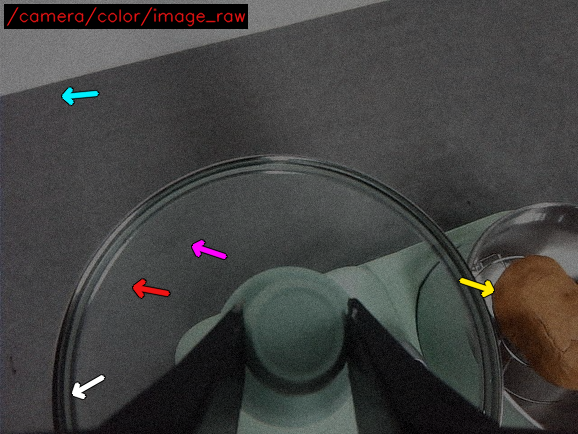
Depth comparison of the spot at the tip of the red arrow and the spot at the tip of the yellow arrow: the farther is the spot at the tip of the red arrow.
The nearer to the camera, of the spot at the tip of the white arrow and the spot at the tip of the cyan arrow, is the spot at the tip of the white arrow.
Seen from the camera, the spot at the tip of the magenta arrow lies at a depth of 38 cm.
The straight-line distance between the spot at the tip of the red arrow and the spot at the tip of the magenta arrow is 7 cm.
